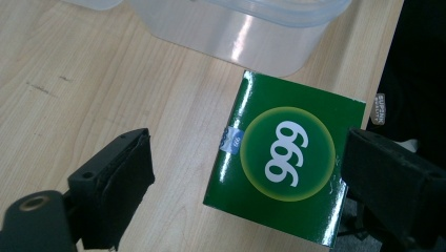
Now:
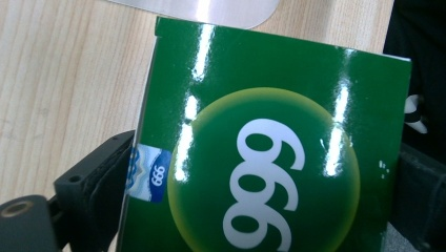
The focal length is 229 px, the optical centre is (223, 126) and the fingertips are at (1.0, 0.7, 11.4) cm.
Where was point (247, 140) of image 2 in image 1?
[281, 130]
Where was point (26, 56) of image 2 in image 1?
[142, 78]
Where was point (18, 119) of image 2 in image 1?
[130, 116]
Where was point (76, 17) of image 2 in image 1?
[175, 58]
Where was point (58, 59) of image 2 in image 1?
[160, 82]
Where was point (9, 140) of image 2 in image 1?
[123, 128]
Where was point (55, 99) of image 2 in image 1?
[154, 106]
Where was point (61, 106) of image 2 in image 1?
[157, 111]
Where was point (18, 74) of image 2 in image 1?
[135, 88]
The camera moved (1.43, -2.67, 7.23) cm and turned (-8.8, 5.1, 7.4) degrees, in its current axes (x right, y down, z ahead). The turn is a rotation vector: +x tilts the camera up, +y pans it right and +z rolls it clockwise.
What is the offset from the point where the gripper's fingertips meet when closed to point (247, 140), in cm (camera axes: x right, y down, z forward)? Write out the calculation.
Match in image 1: (281, 130)
Lens distortion: small
Without the rotation = (281, 130) rotated by (8.8, -5.1, -7.4) degrees = (258, 89)
Disparity in y = 89 - 140 = -51 px
Pixels from centre = 89 - 126 = -37 px
Depth = (focal length · move down - pixels from centre · move ahead) / disparity = (229 · (-2.67) - (-37) · 7.23) / (-51) = (-611.43 - (-267.51)) / (-51) = -343.92 / (-51) = 6.7 cm
Right of the camera = (x - centre x) · depth / focal length = (247 - 223) · 6.7 / 229 = 0.7 cm
Down from the camera = (y - centre y) · depth / focal length = (140 - 126) · 6.7 / 229 = 0.4 cm
From the fingertips = (right, down, depth) - fingertips = (0.7, 0.4, 6.7) - (1.0, 0.7, 11.4) = (-0.3, -0.3, -4.7) cm
Would closing now pinch that exact spot? maybe
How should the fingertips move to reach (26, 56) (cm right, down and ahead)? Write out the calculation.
Match in image 1: (142, 78)
Lens distortion: small
Without the rotation = (142, 78) rotated by (8.8, -5.1, -7.4) degrees = (106, 51)
Disparity in x = 106 - 26 = 80 px
Pixels from centre = 106 - 223 = -117 px
Depth = (focal length · move right - pixels from centre · move ahead) / disparity = (229 · 1.43 - (-117) · 7.23) / 80 = (327.47 - (-845.91)) / 80 = 1173.38 / 80 = 14.7 cm
Right of the camera = (x - centre x) · depth / focal length = (26 - 223) · 14.7 / 229 = -12.6 cm
Down from the camera = (y - centre y) · depth / focal length = (56 - 126) · 14.7 / 229 = -4.5 cm
From the fingertips = (right, down, depth) - fingertips = (-12.6, -4.5, 14.7) - (1.0, 0.7, 11.4) = (-13.6, -5.2, 3.3) cm
Would closing now pinch that exact spot? no
